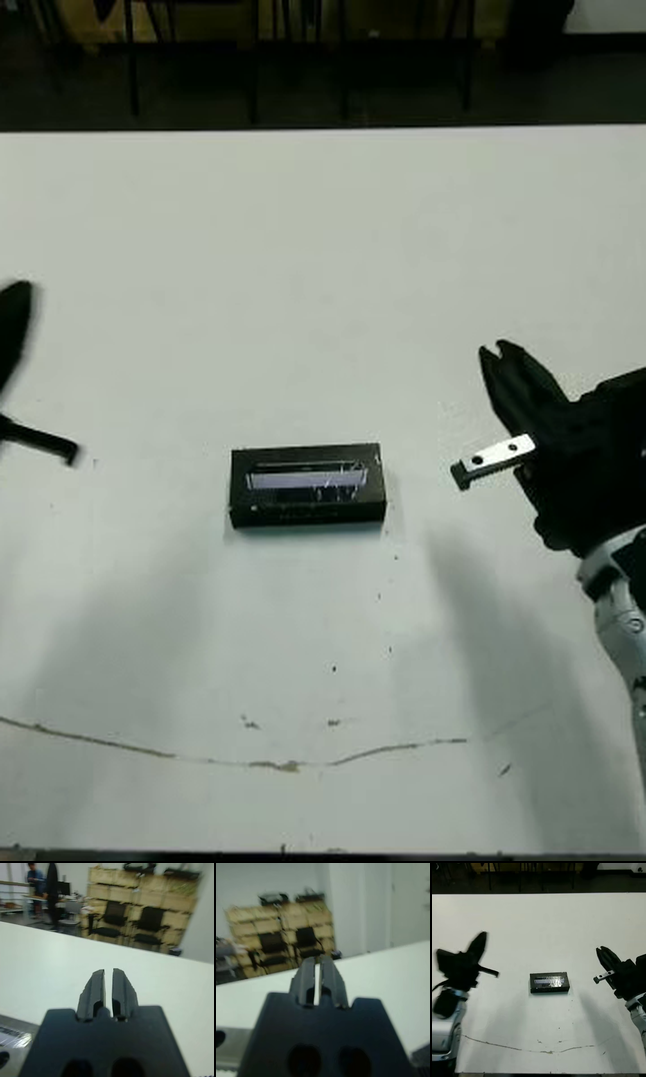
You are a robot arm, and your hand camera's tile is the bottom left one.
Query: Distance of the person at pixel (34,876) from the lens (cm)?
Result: 322.1 cm
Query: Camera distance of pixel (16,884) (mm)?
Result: 3918 mm
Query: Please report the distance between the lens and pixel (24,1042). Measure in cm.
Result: 15.8 cm
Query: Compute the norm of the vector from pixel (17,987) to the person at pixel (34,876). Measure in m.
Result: 3.994 m
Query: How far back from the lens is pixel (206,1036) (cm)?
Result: 22.9 cm
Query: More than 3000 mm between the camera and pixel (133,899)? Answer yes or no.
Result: no
